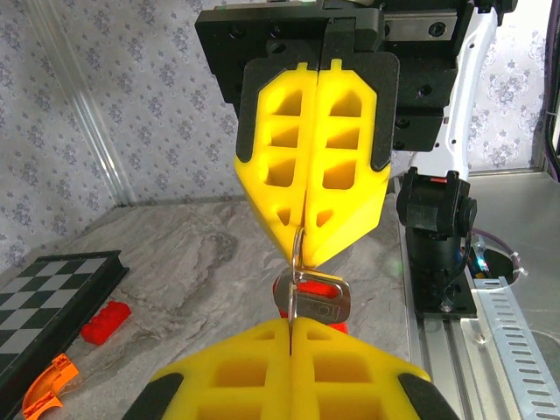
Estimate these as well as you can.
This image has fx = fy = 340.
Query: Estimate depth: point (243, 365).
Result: Close to 2.8 in.
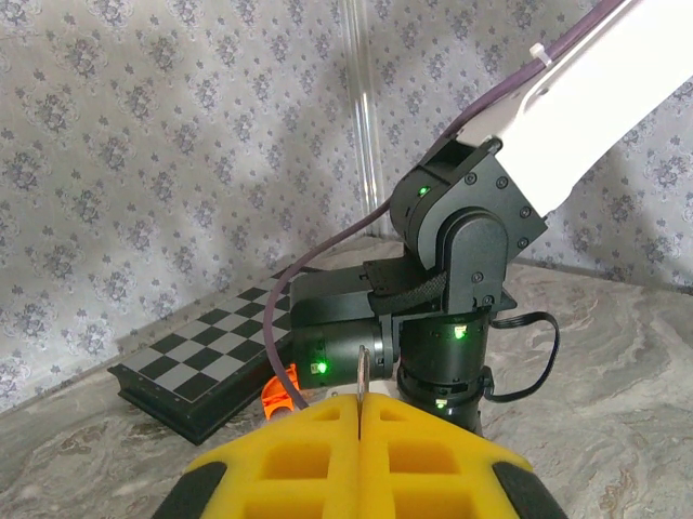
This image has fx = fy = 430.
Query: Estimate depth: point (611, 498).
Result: Close to 13.8 in.
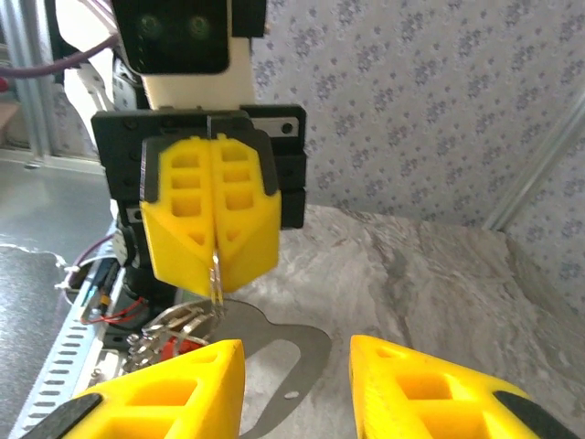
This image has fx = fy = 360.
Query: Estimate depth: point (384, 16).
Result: Close to 23.6 in.
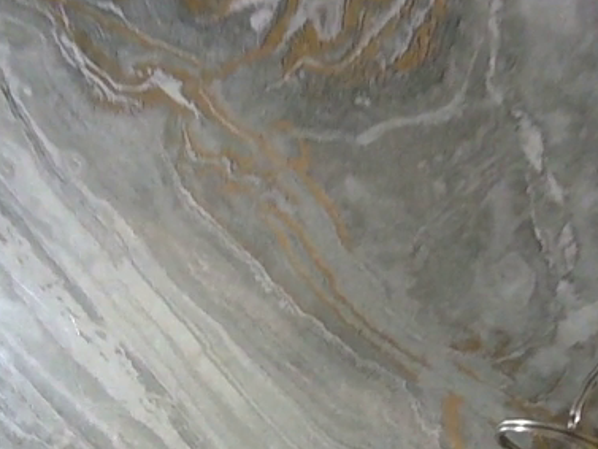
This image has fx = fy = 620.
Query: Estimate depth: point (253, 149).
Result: Close to 4.6 in.
